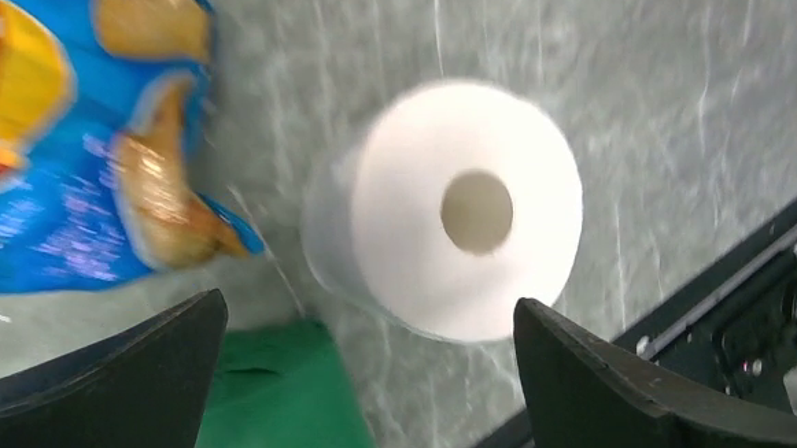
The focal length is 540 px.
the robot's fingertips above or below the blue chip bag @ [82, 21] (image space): below
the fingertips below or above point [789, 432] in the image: above
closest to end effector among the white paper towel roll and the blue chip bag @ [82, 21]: white paper towel roll
